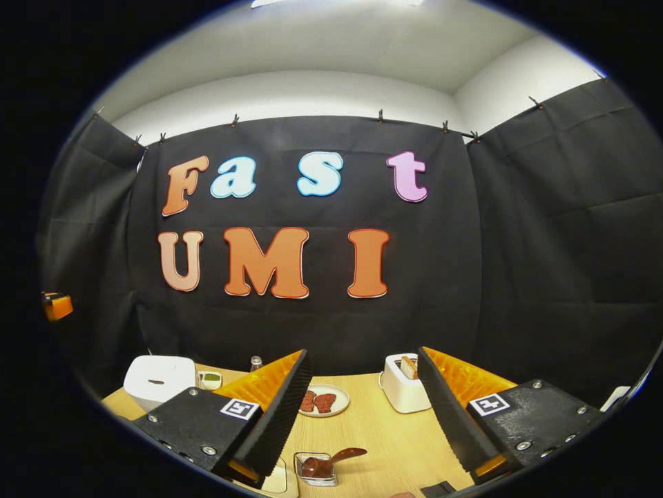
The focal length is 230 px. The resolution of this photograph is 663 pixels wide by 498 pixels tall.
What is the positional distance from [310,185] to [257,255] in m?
0.393

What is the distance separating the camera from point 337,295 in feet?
2.848

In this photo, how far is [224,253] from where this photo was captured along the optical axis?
87.7 cm

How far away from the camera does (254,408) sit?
6.6cm

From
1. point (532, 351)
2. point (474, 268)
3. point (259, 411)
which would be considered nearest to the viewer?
point (259, 411)

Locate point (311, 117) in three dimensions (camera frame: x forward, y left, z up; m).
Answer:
(0.954, 0.125, 0.760)

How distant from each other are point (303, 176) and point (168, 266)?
813 mm

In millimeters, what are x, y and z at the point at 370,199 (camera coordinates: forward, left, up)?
(907, -161, 237)

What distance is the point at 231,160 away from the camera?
0.918 metres

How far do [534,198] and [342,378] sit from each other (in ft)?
3.680

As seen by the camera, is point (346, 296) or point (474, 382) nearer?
point (474, 382)

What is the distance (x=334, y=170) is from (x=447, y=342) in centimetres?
102.7

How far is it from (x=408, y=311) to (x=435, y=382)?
84.3 centimetres

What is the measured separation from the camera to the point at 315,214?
89.5cm

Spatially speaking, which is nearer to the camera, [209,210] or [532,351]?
[532,351]

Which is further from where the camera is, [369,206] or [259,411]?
[369,206]

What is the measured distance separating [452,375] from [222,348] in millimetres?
1037

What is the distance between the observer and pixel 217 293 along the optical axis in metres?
0.863

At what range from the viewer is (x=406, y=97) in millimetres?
1342

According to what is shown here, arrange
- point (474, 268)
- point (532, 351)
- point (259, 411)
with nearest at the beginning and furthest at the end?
1. point (259, 411)
2. point (532, 351)
3. point (474, 268)

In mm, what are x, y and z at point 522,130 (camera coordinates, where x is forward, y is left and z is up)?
(579, -832, 634)

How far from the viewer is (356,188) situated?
0.911 meters

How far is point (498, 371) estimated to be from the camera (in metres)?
0.593
